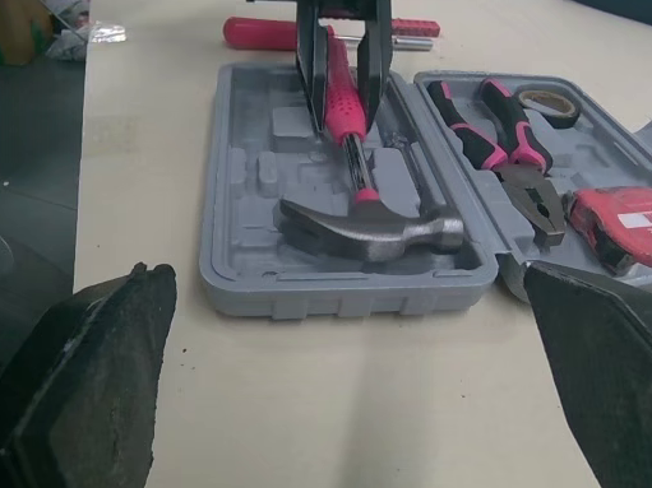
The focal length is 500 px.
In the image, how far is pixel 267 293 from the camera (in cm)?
18.0

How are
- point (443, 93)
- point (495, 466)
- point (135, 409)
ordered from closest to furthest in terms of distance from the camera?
point (135, 409) < point (495, 466) < point (443, 93)

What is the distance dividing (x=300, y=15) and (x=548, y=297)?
0.221 m

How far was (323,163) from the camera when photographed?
10.01 inches

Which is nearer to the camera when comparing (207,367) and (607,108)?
(207,367)

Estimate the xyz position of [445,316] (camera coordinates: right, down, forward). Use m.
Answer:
(0.047, 0.029, 0.200)

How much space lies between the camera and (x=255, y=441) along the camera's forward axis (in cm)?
15.5

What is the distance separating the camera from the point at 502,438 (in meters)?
0.164

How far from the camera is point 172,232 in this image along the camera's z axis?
0.218m

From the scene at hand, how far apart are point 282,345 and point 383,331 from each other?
3.8 centimetres

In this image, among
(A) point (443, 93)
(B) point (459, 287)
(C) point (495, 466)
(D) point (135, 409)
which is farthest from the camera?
(A) point (443, 93)

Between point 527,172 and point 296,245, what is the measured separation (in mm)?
133

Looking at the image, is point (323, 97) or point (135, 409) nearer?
point (135, 409)

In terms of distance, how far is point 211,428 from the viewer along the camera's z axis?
6.14 inches

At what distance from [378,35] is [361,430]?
20.0 cm

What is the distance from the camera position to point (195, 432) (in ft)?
0.506

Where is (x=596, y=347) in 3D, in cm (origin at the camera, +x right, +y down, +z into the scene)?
(4.1, 1.6, 7.7)

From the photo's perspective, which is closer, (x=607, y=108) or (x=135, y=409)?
(x=135, y=409)

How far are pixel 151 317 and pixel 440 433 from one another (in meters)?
0.112

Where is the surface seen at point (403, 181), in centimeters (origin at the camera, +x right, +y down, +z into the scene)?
(3.8, -3.0, 24.6)

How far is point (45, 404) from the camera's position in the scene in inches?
2.16

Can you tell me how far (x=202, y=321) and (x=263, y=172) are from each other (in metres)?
0.084

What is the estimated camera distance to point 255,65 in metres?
0.314
